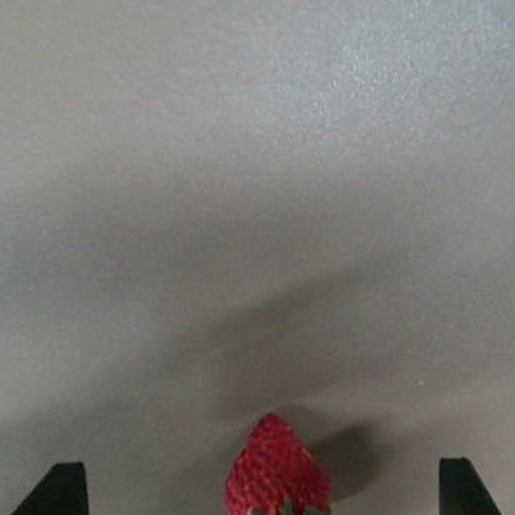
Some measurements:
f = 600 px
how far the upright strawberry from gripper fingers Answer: 1.7cm
